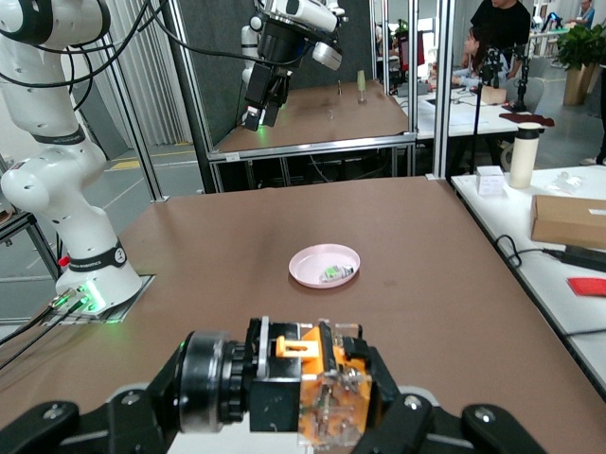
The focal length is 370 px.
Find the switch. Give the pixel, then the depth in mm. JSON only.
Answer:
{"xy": [317, 384], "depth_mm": 118}

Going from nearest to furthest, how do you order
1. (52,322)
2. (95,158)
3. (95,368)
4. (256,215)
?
(95,368) → (95,158) → (52,322) → (256,215)

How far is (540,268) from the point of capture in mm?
852

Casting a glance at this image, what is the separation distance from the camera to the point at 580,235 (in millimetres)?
887

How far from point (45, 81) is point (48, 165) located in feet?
0.525

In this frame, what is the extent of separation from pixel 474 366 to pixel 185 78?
185.7cm

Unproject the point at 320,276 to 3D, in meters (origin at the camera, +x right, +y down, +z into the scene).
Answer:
(0.038, 0.119, 0.909)

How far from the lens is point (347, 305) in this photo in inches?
32.16

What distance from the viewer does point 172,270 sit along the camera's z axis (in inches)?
40.63

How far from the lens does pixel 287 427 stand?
12.3 cm

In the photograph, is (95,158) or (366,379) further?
(95,158)

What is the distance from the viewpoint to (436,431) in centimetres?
10.3

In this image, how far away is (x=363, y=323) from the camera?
2.504ft

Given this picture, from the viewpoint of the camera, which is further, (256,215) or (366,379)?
(256,215)

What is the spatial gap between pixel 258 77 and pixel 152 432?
25.57 inches

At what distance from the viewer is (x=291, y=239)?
3.624 ft

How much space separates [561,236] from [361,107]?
200.1 cm

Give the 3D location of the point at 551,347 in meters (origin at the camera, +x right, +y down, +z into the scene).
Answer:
(0.442, 0.214, 0.652)
